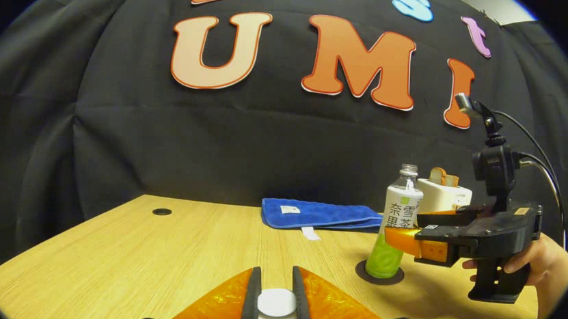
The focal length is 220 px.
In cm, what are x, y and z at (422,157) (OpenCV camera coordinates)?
(45.5, -1.8, 61.6)

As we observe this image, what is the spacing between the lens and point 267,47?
1.930ft

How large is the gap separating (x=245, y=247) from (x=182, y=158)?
38.8 cm

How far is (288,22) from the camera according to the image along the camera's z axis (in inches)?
22.41

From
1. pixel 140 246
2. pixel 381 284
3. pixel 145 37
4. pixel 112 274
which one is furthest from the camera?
pixel 145 37

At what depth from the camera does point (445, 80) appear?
21.47 inches

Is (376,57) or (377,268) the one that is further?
(376,57)

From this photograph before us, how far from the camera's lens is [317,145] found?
0.646 meters

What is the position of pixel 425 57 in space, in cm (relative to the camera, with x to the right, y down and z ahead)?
(48.2, -41.0, 55.3)

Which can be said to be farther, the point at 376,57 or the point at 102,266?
the point at 376,57

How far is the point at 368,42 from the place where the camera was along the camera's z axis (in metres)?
0.565

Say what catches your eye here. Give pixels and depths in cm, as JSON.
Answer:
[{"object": "wooden table", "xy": [144, 256], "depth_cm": 28.6}, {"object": "white teacup lid", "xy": [276, 310], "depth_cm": 8.8}, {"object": "bottle", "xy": [401, 223], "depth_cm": 27.8}]

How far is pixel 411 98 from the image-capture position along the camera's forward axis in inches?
22.90

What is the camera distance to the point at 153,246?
1.078ft

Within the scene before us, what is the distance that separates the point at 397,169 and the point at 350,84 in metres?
0.333

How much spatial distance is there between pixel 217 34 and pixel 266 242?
0.700 m

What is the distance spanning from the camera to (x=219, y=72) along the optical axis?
1.965 ft

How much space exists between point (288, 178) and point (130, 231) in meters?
0.472
